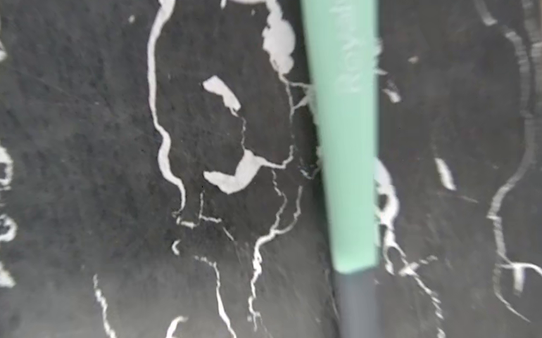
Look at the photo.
The camera sees the point at (277, 140) at a depth of 129 millimeters.
Relative to the camera, the point at (70, 223) sits at a depth of 121 millimeters.
The direct distance between the point at (440, 178) and the point at (338, 131) works out to 40 millimeters.
The point at (71, 260) sits 123 millimeters from the camera.
The point at (461, 189) sits 142 millimeters from the camera.
Measured in 3D, the distance from the point at (277, 140) to the point at (446, 100) is 51 millimeters.
